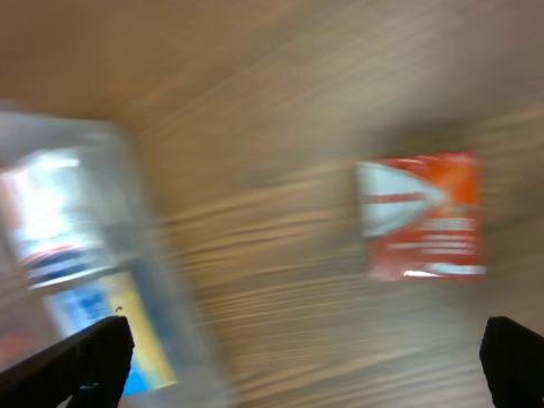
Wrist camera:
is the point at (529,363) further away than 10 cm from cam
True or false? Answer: false
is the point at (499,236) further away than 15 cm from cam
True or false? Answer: true
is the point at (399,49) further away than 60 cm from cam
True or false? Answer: false
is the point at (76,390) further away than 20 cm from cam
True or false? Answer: false
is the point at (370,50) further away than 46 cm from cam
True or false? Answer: false
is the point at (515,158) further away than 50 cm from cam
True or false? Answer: false
